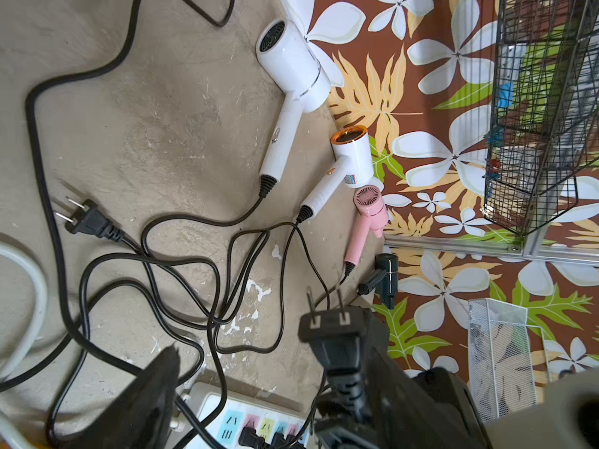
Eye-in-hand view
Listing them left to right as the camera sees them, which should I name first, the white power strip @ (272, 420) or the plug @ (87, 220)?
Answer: The plug.
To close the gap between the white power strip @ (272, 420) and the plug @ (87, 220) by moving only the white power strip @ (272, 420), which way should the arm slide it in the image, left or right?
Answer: Left.
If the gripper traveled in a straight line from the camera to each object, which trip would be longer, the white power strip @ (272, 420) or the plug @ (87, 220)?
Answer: The white power strip.
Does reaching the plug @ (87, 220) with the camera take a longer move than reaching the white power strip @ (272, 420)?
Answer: No.
